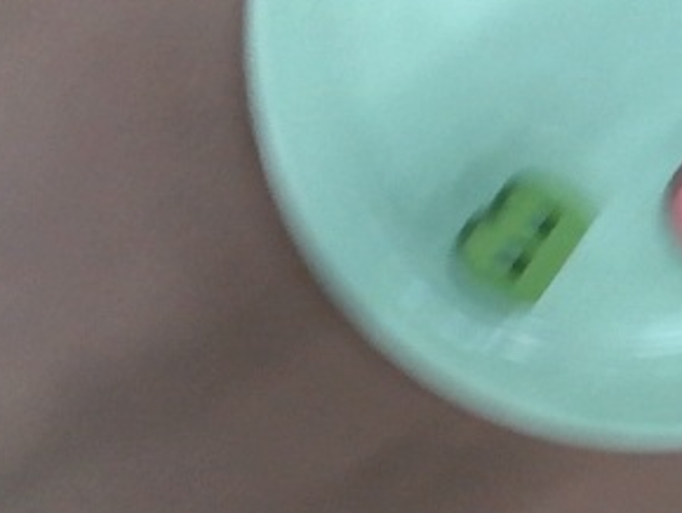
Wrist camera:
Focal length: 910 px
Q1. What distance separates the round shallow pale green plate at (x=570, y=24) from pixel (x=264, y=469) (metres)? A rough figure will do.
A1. 0.15 meters

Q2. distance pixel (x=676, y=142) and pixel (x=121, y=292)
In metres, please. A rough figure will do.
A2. 0.15 meters

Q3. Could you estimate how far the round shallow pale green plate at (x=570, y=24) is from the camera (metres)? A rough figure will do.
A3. 0.22 meters

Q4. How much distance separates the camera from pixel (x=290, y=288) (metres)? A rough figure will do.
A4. 0.24 meters

